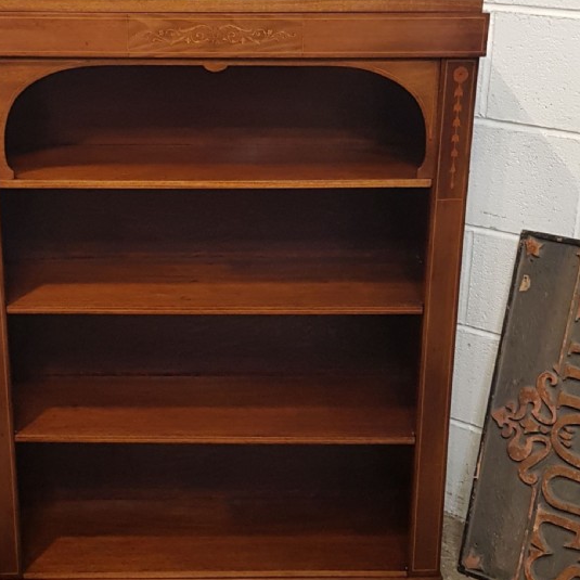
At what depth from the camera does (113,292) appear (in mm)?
2010

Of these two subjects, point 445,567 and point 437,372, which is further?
point 445,567

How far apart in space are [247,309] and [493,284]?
67cm

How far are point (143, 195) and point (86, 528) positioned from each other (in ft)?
2.31

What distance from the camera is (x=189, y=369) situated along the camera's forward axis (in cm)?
230

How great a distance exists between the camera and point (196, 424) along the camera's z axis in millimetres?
2085

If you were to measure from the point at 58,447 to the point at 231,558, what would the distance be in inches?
18.9

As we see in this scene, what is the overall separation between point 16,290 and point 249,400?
52cm

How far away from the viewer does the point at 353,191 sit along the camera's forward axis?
2255mm

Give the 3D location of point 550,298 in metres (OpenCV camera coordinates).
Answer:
(0.53, 0.02, 2.27)

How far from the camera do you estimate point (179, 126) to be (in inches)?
83.6

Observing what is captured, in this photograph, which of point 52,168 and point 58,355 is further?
point 58,355

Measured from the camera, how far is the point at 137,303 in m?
1.97

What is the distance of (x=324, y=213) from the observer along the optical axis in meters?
2.25

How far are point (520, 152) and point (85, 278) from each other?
93cm

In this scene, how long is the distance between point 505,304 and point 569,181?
1.00ft

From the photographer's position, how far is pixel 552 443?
2.28 meters

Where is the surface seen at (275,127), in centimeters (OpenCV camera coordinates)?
(-3, -32, 214)

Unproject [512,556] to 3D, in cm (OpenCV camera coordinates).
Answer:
(46, 56, 230)

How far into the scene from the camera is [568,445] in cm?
226
